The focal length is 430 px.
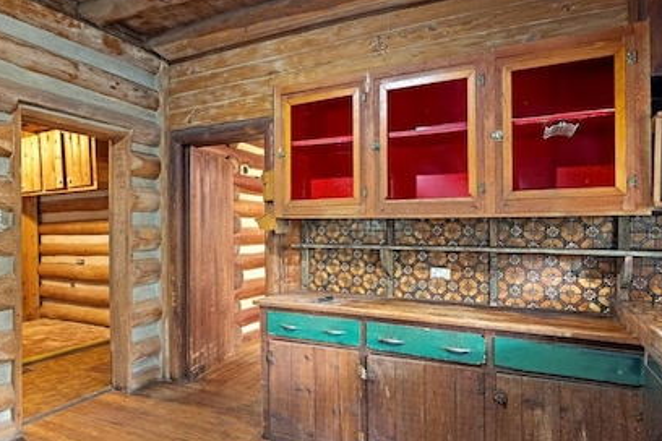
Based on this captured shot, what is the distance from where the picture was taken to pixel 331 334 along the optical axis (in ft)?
8.24

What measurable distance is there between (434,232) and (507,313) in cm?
68

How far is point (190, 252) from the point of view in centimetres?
387

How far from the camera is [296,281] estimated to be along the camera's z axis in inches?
130

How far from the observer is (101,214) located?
5.66 metres

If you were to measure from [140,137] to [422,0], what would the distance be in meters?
2.45

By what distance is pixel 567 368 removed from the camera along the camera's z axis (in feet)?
6.68

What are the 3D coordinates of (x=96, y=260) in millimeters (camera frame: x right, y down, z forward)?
(-3189, 541, 5613)

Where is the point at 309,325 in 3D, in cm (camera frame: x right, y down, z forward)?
(-14, 63, 257)

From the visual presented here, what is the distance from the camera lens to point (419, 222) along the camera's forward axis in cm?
288

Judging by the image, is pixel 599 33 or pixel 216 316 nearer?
pixel 599 33

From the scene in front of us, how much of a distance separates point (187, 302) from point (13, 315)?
1.40m

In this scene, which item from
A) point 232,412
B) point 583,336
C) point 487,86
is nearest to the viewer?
point 583,336

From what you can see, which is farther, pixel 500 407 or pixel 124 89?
pixel 124 89

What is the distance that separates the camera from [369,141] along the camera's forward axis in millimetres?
2586

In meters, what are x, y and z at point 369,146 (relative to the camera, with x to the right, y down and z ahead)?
(0.21, -0.43, 2.59)

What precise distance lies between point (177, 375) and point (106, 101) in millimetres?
2417

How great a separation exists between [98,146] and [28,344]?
248 centimetres

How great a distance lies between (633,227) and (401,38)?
182 centimetres

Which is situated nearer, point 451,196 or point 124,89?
point 451,196

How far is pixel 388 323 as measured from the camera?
7.81 feet

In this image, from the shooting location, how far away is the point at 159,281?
3.81 meters

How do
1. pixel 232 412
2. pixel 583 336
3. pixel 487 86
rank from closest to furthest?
pixel 583 336 → pixel 487 86 → pixel 232 412
